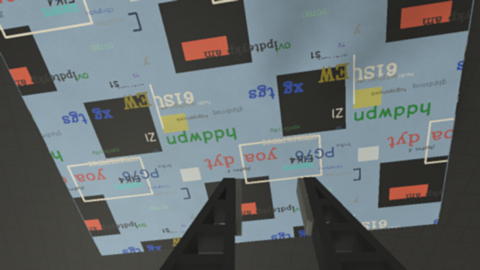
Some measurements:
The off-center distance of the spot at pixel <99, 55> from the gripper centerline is 6.4 cm to the left.
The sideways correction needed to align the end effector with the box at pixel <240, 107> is 1.0 cm to the left.
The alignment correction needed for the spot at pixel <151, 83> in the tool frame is 4.5 cm to the left and 2.4 cm up.
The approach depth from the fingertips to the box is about 3.1 cm.
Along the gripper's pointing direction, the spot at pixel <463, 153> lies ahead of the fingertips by 6.5 cm.
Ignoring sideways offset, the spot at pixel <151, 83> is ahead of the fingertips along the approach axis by 3.3 cm.
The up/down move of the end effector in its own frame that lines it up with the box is 1.4 cm up.
